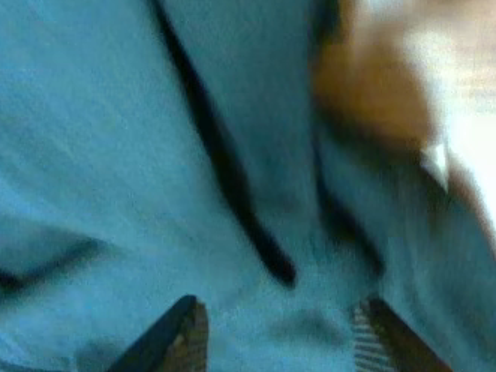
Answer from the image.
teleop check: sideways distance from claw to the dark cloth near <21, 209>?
3.9 inches to the left
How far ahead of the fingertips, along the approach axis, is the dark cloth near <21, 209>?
3.3 inches
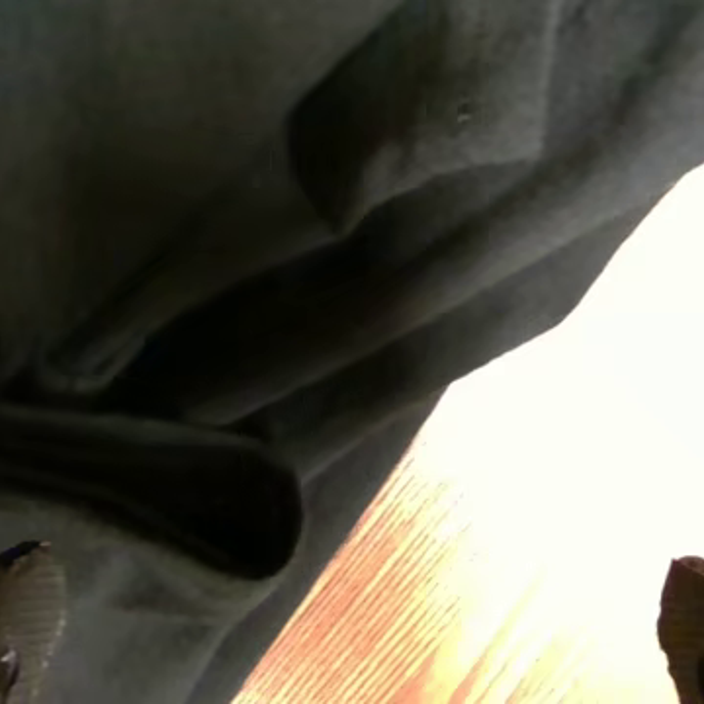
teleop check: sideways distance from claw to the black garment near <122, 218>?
1.5 inches to the left
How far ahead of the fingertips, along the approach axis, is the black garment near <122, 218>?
1.1 inches
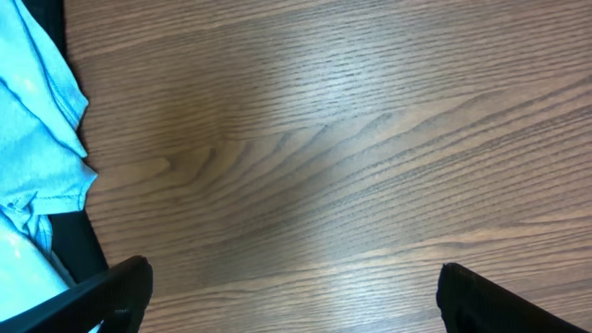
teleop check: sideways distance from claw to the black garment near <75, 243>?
7.3 inches to the left
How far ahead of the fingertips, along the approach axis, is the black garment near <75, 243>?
4.9 inches
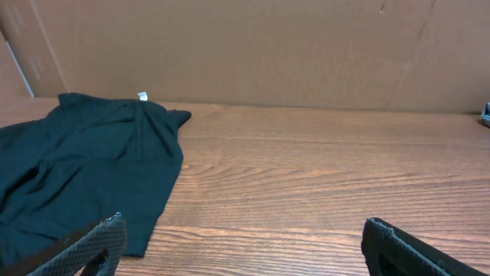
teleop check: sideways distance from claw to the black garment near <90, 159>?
8.4 inches to the left
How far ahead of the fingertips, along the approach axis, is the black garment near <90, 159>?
8.7 inches
